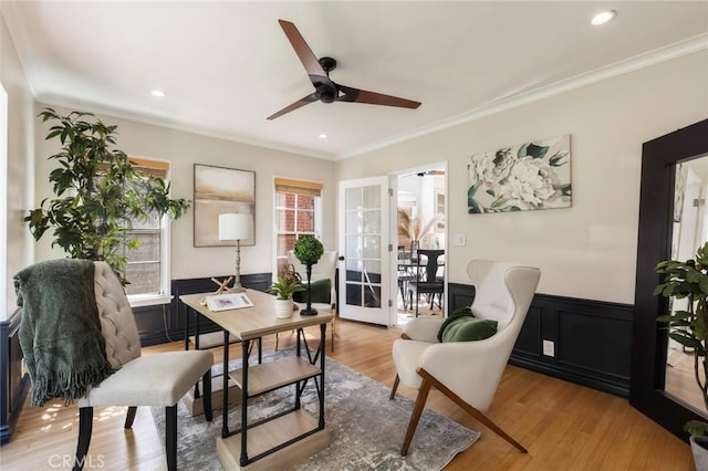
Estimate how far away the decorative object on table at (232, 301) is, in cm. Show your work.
Edge pixels: (205, 304), (249, 298)
True size ~ 28.4 cm
Size in pixels = sqrt((249 - 205)**2 + (304 - 298)**2) = 44 px
Focal length ~ 310 px
Depth = focal length * true size / size in pixels = 310 * 28.4 / 44 = 200.1 cm
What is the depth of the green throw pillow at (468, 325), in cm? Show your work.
Edge pixels: (441, 326), (498, 324)
True size ~ 34.4 cm
Size in pixels = sqrt((498 - 441)**2 + (326 - 324)**2) = 57 px
Depth = focal length * true size / size in pixels = 310 * 34.4 / 57 = 187.1 cm
